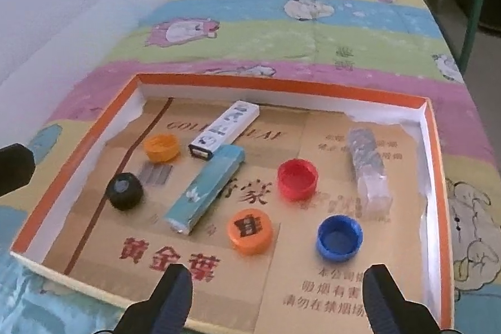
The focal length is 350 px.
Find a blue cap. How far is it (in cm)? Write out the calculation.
Position in the image: (337, 232)
Edges: (316, 238), (362, 238)
Span in pixels = 362 − 316 = 46 px
Actual span ≈ 3.1 cm
Distance from the camera = focal length × actual span ÷ span in pixels = 350 × 3.1 ÷ 46 = 23.6 cm
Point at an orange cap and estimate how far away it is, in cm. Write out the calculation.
Position in the image: (250, 230)
Edges: (227, 232), (273, 232)
Span in pixels = 273 − 227 = 46 px
Actual span ≈ 3.0 cm
Distance from the camera = focal length × actual span ÷ span in pixels = 350 × 3.0 ÷ 46 = 22.8 cm
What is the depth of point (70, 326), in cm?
19.3
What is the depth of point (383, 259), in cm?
22.5
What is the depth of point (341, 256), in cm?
21.6
